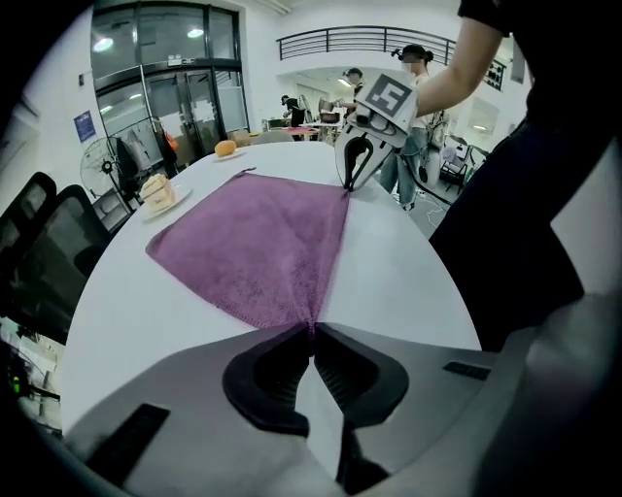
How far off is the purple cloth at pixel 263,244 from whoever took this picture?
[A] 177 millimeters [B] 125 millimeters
A
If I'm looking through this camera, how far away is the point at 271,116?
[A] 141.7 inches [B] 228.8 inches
A
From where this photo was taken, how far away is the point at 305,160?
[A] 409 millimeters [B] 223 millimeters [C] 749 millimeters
A
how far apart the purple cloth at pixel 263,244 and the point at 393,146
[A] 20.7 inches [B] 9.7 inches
B
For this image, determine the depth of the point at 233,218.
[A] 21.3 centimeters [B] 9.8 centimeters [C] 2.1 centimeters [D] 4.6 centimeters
A
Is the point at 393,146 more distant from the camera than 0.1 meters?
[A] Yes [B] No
A
